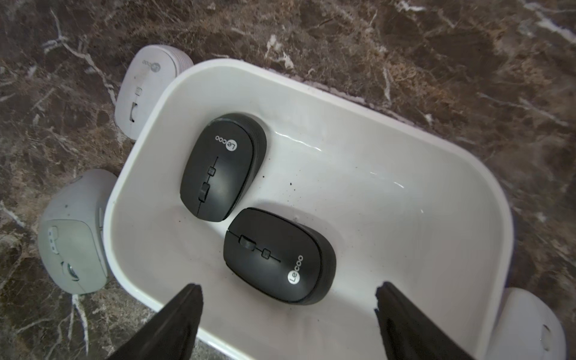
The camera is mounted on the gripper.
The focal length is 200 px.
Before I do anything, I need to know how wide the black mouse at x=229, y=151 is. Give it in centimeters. Best guess: 6.0 cm.
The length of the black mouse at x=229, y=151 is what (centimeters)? Looks like 9.6 cm.
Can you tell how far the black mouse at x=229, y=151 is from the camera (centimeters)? It's roughly 17.3 cm from the lens.
